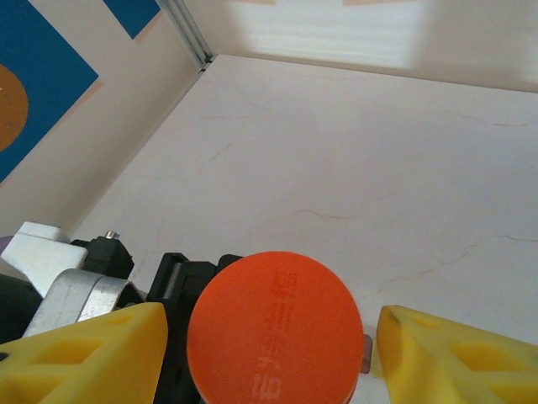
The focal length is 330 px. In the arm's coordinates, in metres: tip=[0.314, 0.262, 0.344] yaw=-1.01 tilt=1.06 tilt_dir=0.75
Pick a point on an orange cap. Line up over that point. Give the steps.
Orange cap: pixel (275, 337)
Spot straight below the gripper: (272, 320)
Error right in the image ≈ 0.004 m
Error up in the image ≈ -0.006 m
Image right, in the arm's axes = (cos(yaw), sin(yaw)) = (cos(-1.01), sin(-1.01)) = (0.532, -0.847)
Image up, in the arm's axes = (-sin(yaw), cos(yaw)) = (0.847, 0.532)
Move = error right × image right + error up × image up = 0.004 × (0.532, -0.847) + (-0.006) × (0.847, 0.532) = (-0.003, -0.007) m
Goal = tip + move = (0.314, 0.262) + (-0.003, -0.007) = (0.311, 0.255) m
Distance to move = √((-0.003)² + (-0.007)²) = 0.008 m
Lined up before the move (within 0.02 m)? 0.008 < 0.02, so yes
